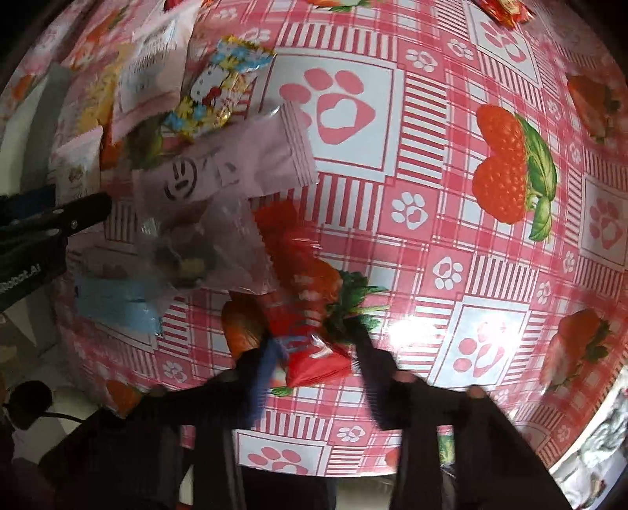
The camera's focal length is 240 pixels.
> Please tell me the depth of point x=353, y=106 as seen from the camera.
Approximately 151 millimeters.
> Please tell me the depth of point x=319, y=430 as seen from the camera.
Approximately 213 millimeters.
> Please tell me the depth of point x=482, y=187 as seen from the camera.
Approximately 161 millimeters.
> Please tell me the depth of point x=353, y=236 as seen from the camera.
Approximately 173 millimeters.
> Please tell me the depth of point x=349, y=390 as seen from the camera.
Approximately 199 millimeters.
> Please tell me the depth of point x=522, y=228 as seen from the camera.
Approximately 166 millimeters.
